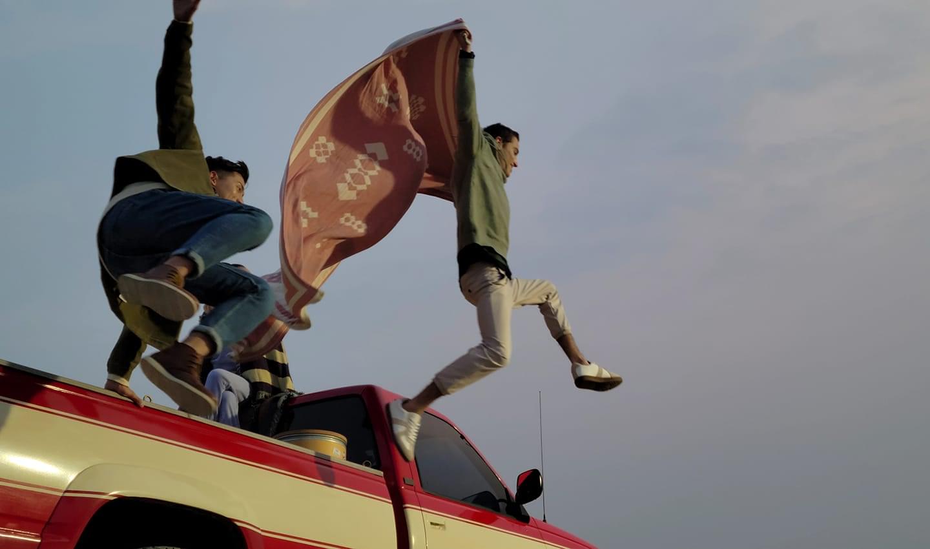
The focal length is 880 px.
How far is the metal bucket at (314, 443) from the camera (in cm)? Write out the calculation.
Edges: (274, 436), (346, 459)
Actual span ≈ 39.8 cm
Span in pixels = sqrt((346 - 274)^2 + (459 - 436)^2) = 76 px
Depth = focal length * actual span / span in pixels = 880 * 39.8 / 76 = 460.8 cm
